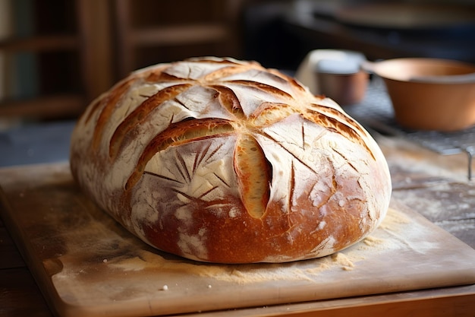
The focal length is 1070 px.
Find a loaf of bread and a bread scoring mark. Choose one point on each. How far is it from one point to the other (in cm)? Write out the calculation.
Loaf of bread: at (229, 164), depth ≈ 83.2 cm
Bread scoring mark: at (177, 139), depth ≈ 86.5 cm
Gap across the image ≈ 4.7 cm
Depth gap = 86.5 - 83.2 = 3.3 cm
Distance = √(gap across the image² + depth gap²) = √(4.7² + 3.3²) = 5.7 cm
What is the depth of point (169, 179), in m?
0.841
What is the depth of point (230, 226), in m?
0.817
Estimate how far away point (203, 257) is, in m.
0.826
